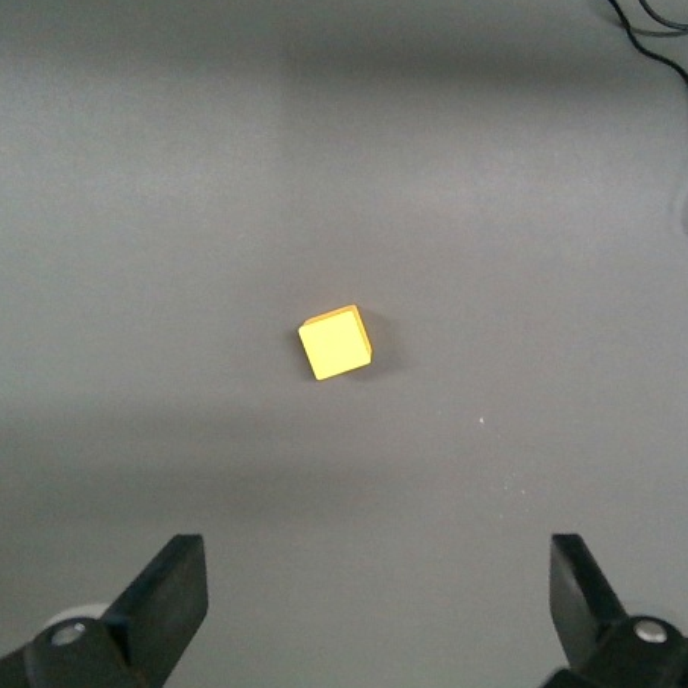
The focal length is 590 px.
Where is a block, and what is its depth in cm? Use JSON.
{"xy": [334, 336], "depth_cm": 51.1}
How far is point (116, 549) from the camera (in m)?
0.59
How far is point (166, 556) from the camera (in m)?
0.14
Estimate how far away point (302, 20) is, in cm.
51.3
